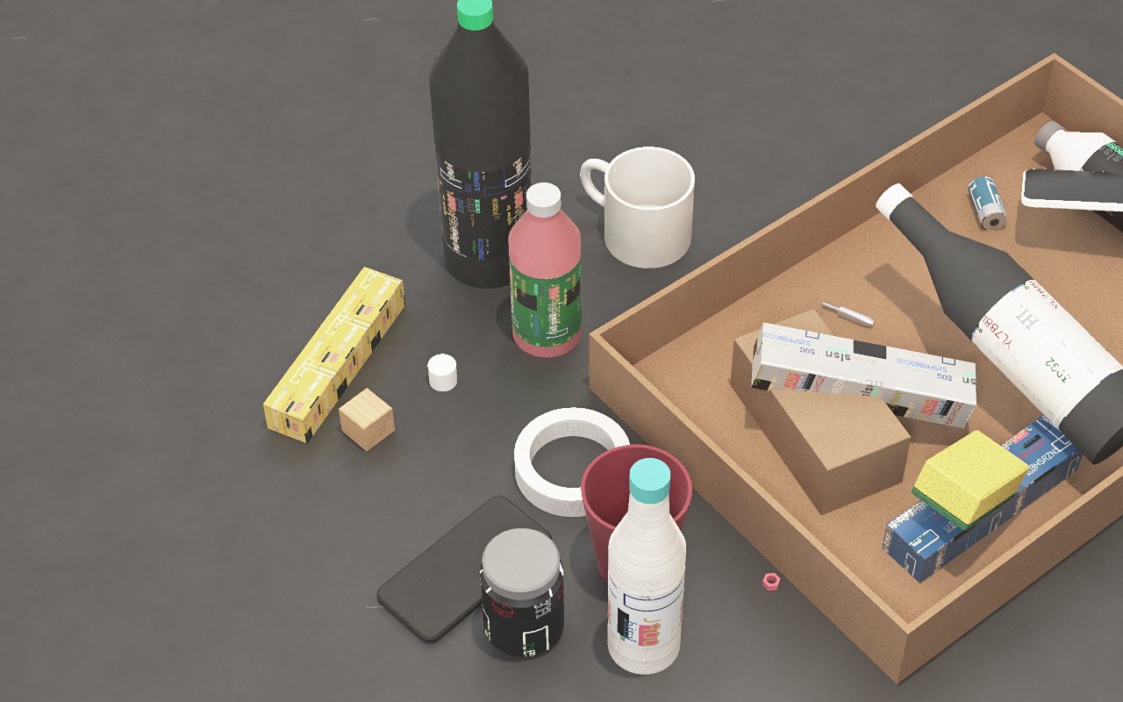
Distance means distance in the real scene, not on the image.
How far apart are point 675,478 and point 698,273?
0.801 ft

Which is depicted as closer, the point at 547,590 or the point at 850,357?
the point at 547,590

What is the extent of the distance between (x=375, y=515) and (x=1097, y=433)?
61.9 centimetres

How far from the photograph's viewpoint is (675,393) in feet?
5.923

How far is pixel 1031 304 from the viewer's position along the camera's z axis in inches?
66.91

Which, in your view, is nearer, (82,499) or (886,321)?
(82,499)

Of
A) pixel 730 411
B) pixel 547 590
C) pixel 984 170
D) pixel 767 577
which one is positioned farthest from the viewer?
pixel 984 170

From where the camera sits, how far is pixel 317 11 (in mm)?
2166

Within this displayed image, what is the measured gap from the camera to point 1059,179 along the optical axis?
1.892m

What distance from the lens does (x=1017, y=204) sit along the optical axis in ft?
6.423

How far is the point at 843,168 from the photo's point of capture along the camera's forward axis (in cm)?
199.8

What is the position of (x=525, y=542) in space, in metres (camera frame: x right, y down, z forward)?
(-0.028, 0.153, 1.583)

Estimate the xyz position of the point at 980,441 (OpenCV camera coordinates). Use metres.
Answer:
(0.353, 0.076, 1.669)

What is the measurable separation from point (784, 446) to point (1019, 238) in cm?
36.9

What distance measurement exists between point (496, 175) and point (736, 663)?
0.489m

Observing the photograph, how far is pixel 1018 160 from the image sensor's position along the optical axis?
6.555ft

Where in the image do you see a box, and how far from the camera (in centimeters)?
[334,355], 179.6 centimeters

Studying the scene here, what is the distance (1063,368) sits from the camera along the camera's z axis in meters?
1.675
